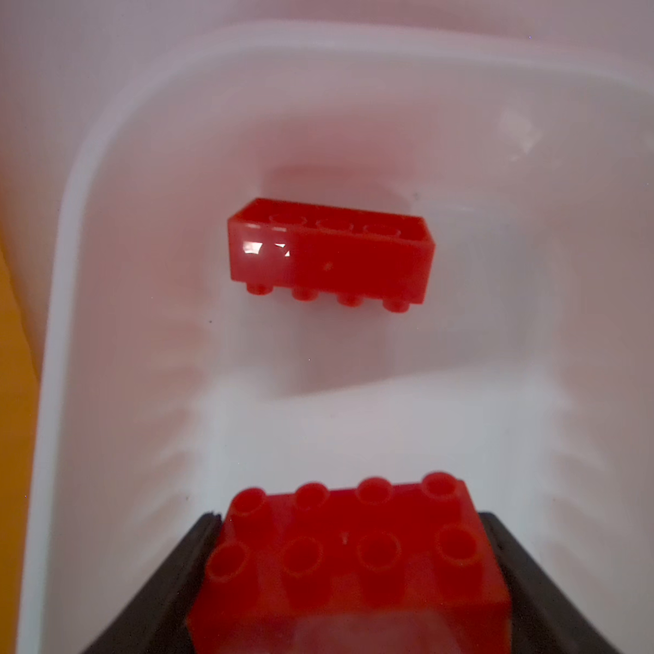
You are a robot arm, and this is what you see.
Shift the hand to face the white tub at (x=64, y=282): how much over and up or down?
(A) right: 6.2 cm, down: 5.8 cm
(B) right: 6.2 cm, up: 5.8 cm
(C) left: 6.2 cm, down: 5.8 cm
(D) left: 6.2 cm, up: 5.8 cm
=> D
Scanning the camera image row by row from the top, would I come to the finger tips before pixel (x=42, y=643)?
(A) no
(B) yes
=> B
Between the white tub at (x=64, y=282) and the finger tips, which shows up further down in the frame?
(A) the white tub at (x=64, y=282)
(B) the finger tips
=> B
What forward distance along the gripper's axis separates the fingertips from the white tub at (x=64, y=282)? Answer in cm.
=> 1.8 cm
